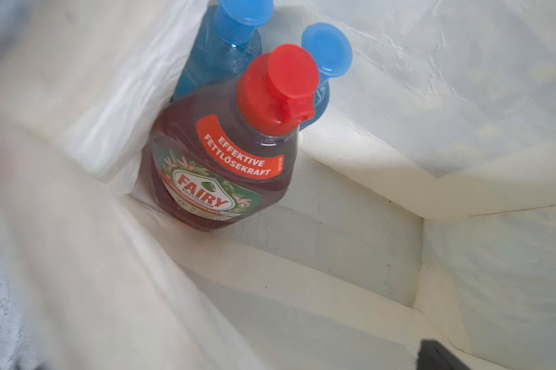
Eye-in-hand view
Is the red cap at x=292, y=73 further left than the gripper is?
Nope

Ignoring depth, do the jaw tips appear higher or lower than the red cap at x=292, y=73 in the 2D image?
Lower.

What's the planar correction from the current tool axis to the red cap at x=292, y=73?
1.4 centimeters right, then 5.7 centimeters up.

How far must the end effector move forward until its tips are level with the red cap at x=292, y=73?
6.4 centimeters forward.

